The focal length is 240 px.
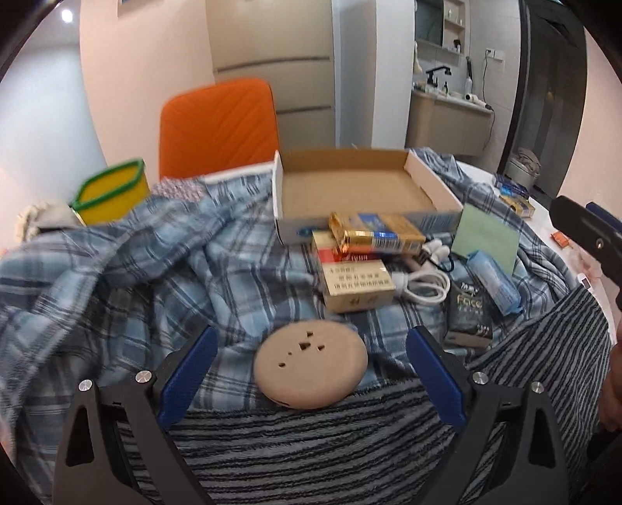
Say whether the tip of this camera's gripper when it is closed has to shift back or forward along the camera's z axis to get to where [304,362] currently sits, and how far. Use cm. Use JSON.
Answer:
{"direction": "forward", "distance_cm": 2.1}

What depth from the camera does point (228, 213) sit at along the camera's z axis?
0.307 meters

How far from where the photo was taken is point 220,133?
21.63 inches

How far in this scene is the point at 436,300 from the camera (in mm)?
192

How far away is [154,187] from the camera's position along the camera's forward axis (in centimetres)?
33.1

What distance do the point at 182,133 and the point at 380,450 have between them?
0.752 meters

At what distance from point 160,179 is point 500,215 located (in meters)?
0.838

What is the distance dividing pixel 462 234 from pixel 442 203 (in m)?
0.074

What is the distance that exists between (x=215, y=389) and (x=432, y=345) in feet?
0.520

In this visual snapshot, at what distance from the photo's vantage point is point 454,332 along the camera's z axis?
167mm

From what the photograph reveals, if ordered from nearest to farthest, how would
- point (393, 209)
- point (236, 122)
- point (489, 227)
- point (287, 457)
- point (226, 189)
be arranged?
point (287, 457) → point (489, 227) → point (393, 209) → point (226, 189) → point (236, 122)

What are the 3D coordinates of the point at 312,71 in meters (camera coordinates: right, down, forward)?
(0.010, -0.806, 0.791)

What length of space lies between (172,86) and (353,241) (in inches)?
60.92

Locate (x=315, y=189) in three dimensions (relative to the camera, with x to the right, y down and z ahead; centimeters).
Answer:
(0.8, -10.6, 35.3)

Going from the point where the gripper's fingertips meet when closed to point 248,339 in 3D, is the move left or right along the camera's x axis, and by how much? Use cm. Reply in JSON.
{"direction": "left", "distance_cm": 5.1}

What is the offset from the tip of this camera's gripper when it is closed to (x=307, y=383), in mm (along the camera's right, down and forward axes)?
(-1, 43, 5)

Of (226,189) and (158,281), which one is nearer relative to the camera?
(158,281)

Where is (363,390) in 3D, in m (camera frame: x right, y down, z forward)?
(0.034, 0.083, 0.133)

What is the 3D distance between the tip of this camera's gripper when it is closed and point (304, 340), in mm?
47

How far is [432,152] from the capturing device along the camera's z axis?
1.468 feet

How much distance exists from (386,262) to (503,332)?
152 millimetres

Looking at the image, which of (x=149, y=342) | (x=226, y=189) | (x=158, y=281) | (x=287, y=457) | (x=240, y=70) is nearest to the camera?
(x=287, y=457)

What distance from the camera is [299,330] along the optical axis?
0.180m

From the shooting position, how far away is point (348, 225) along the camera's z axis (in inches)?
8.32

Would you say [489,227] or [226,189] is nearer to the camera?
[489,227]

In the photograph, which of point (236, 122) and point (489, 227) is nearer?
point (489, 227)

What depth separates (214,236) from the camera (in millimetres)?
287
